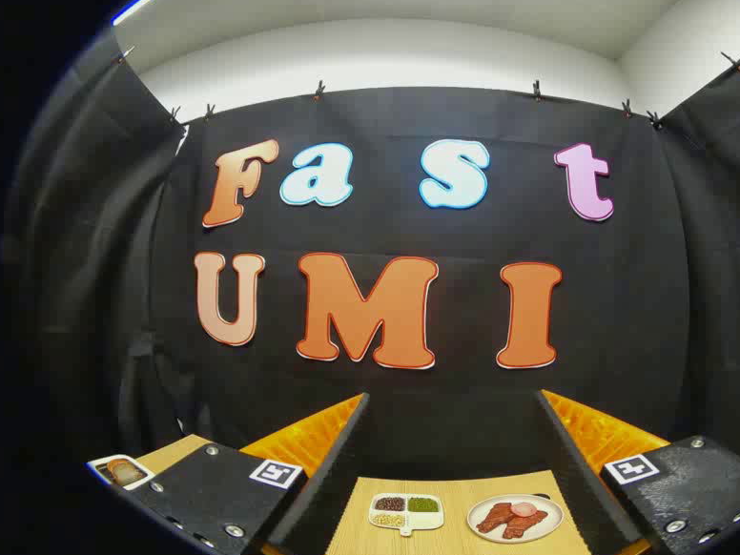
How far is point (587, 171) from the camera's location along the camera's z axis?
2.086 ft

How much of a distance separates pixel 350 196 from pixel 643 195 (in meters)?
0.821

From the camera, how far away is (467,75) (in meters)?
0.981

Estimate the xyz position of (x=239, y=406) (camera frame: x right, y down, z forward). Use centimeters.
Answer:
(-47.0, 48.5, 91.3)

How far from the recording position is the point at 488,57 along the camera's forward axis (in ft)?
3.194

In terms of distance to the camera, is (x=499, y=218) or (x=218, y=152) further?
(x=218, y=152)

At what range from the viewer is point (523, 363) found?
25.69 inches

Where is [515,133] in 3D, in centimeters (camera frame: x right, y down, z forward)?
(37.2, -46.0, 70.2)

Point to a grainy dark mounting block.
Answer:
(213, 490)

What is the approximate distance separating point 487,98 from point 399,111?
0.268 meters

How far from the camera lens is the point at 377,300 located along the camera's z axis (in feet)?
2.508

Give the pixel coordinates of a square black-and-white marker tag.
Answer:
(276, 473)

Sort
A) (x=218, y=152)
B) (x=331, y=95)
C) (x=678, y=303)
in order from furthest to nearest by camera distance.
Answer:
(x=218, y=152)
(x=331, y=95)
(x=678, y=303)

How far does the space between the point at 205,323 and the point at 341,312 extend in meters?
0.535

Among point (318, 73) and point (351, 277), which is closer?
point (351, 277)

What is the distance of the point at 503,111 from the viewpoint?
71.7cm

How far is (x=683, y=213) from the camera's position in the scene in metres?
0.535

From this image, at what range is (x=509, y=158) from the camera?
27.44 inches

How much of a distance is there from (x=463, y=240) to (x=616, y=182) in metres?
0.482
